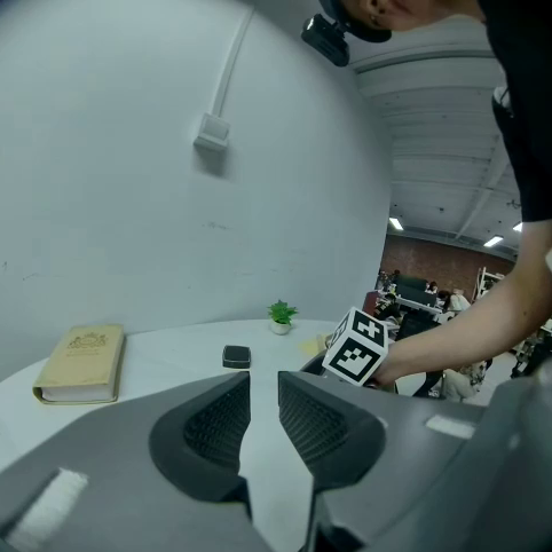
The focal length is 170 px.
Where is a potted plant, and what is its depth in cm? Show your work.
Pixel: (278, 312)
Edge pixels: (273, 331), (286, 302)
Size in pixels = √((286 - 273)² + (331 - 302)²) = 32 px
Physical size ≈ 10.2 cm
Distance = focal length × physical size / size in pixels = 170 × 10.2 / 32 = 54.2 cm
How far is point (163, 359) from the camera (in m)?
0.357
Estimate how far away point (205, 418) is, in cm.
6.8
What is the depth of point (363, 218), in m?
1.169
